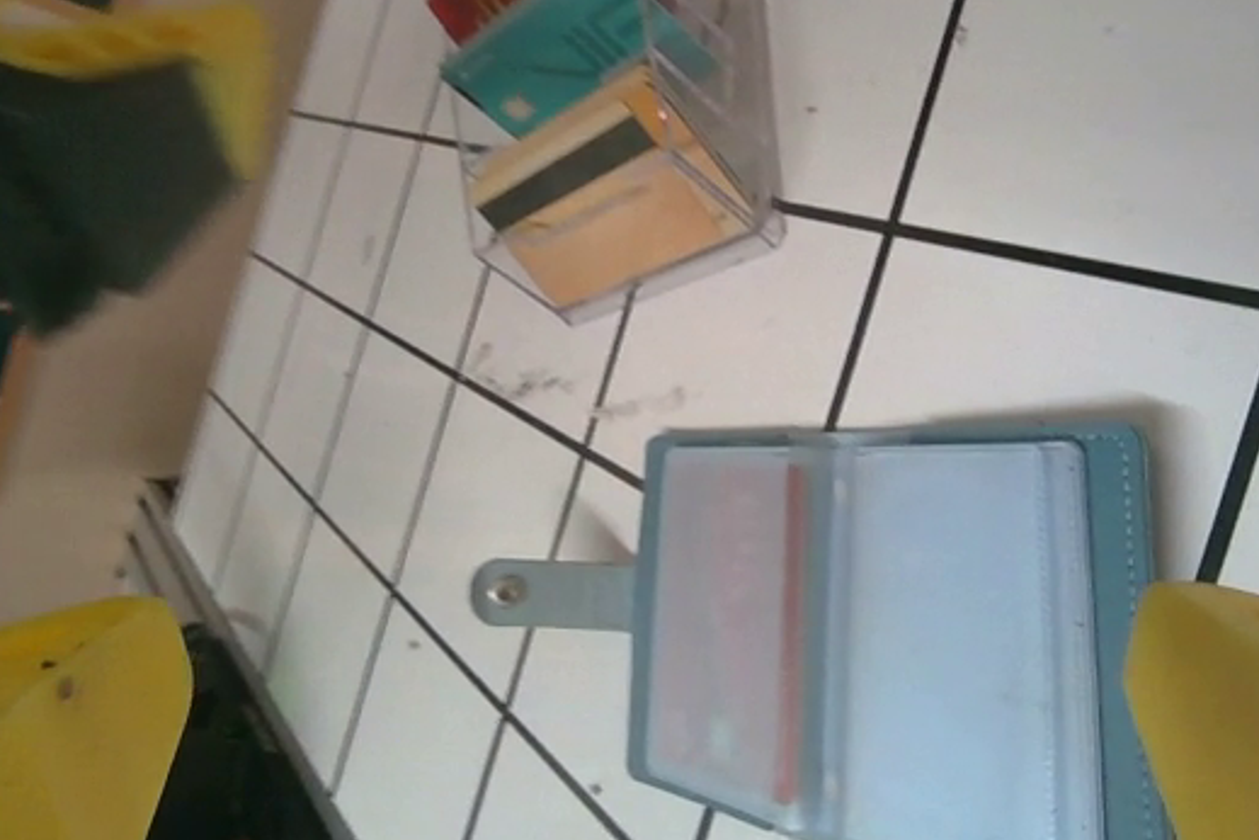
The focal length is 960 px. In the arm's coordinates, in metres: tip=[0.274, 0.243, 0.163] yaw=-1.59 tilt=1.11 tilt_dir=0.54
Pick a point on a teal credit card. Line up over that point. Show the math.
Teal credit card: pixel (576, 32)
Going straight down, the gripper lands at: (1215, 655)
Offset right in the image: about -0.126 m
Offset up in the image: about 0.189 m
Image right, in the arm's axes = (cos(yaw), sin(yaw)) = (cos(-1.59), sin(-1.59)) = (-0.019, -1.000)
Image up, in the arm's axes = (-sin(yaw), cos(yaw)) = (1.000, -0.019)
Move = offset right * image right + offset up * image up = -0.126 * (-0.019, -1.000) + 0.189 * (1.000, -0.019) = (0.191, 0.122) m
New position = tip + move = (0.274, 0.243) + (0.191, 0.122) = (0.465, 0.365) m
Length of the move = sqrt(0.191^2 + 0.122^2) = 0.227 m
Lined up before the move (within 0.02 m)? 0.227 >= 0.02, so no
